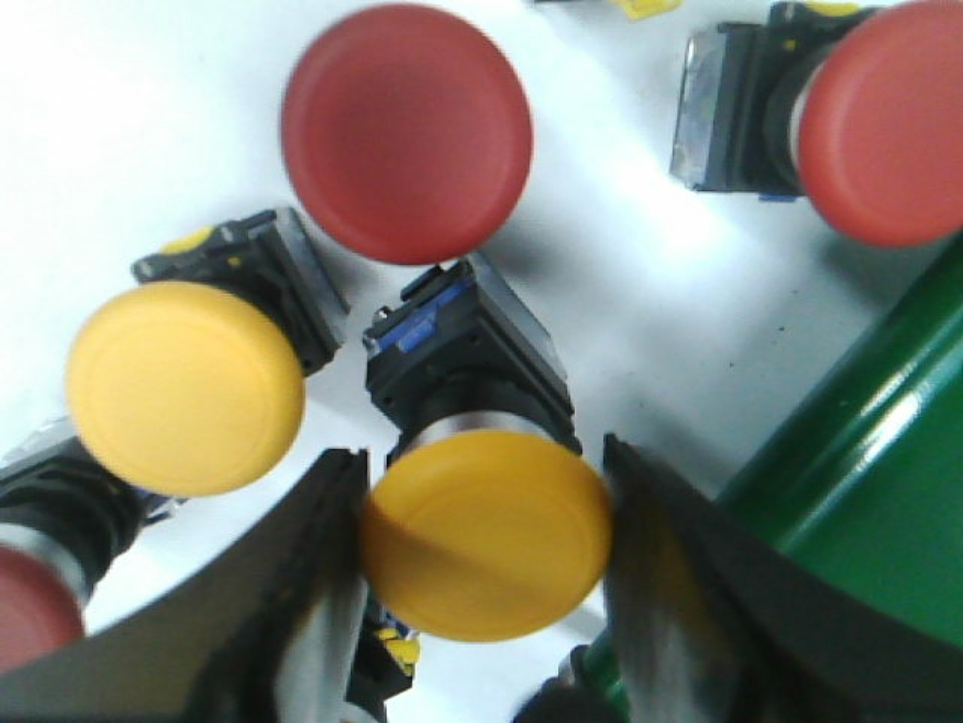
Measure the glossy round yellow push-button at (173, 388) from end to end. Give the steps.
Physical span ≈ 3.7 cm
Edges: (68, 388), (303, 388)
Span in pixels = 303 - 68 = 235 px
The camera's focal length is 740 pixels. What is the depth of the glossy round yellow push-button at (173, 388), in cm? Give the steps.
Depth = focal length * physical span / span in pixels = 740 * 3.7 / 235 = 11.7 cm
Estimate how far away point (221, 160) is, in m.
0.18
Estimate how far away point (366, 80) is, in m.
0.11
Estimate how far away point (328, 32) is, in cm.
10.7
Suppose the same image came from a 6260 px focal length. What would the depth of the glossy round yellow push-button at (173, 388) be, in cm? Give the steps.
Depth = focal length * physical span / span in pixels = 6260 * 3.7 / 235 = 98.6 cm
